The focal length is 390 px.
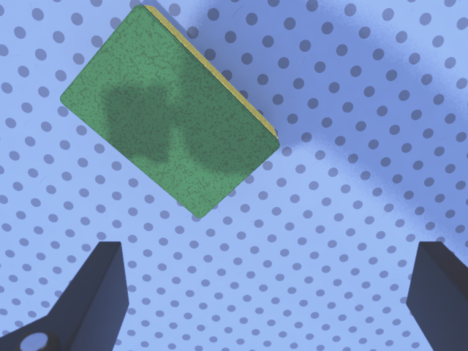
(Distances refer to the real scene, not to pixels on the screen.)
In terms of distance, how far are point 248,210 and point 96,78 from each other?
0.388 ft

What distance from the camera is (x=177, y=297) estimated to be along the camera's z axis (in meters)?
0.272

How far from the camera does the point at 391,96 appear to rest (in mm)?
219

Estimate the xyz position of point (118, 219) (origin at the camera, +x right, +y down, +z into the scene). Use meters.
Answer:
(-0.073, 0.028, 0.248)

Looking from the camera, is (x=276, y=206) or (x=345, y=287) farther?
(x=345, y=287)

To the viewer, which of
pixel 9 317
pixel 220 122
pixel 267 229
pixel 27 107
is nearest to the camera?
pixel 220 122

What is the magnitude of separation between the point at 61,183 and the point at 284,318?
178mm

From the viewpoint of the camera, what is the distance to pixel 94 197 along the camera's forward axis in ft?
0.795

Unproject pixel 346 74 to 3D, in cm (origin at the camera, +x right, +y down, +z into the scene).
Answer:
(6.2, -5.6, 21.4)

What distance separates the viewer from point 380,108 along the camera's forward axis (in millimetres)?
222

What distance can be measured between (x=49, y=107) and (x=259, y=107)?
119 millimetres

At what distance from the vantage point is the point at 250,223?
25.0 centimetres

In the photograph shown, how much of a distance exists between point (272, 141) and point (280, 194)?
55mm

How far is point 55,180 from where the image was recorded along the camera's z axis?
0.238 m

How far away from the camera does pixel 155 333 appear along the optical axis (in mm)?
285

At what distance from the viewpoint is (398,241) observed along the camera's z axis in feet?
0.840

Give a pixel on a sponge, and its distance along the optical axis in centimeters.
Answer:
(170, 112), 19.1 centimeters

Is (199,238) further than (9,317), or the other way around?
(9,317)
